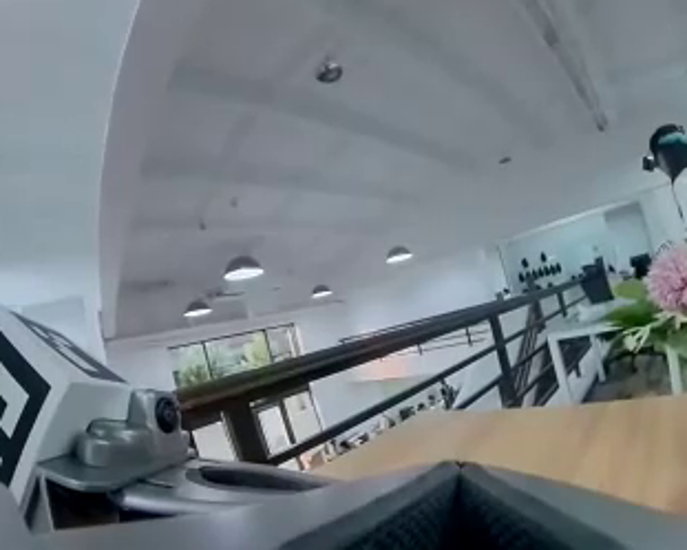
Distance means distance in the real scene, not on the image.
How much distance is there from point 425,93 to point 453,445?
4.10 metres

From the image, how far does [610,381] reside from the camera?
2254 mm

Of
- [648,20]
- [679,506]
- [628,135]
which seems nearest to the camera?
[679,506]

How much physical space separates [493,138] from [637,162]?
97.90 inches

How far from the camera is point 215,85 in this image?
128.29 inches

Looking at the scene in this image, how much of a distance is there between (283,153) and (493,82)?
9.361 ft

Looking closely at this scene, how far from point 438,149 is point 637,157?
335.4 centimetres

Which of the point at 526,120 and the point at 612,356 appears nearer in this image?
the point at 612,356

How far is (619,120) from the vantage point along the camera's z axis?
156.16 inches

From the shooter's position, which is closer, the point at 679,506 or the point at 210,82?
the point at 679,506

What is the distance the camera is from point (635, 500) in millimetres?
237

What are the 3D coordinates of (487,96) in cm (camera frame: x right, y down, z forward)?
(169.1, -236.4, 375.7)

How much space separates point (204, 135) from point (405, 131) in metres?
2.57

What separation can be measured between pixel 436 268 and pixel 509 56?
388.9cm

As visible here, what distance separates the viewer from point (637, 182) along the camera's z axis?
3.91 meters

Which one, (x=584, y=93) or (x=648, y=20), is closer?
(x=648, y=20)

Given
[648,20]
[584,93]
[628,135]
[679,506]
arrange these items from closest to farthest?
[679,506], [648,20], [584,93], [628,135]

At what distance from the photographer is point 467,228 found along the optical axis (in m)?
5.89

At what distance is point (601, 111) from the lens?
145.58 inches

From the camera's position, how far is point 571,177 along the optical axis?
15.545 ft

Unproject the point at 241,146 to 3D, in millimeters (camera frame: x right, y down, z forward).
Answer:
(-1325, -1592, 4275)

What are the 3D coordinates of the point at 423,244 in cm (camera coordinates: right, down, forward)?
(150.9, -61.8, 634.8)

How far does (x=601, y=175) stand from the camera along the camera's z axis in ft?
14.29
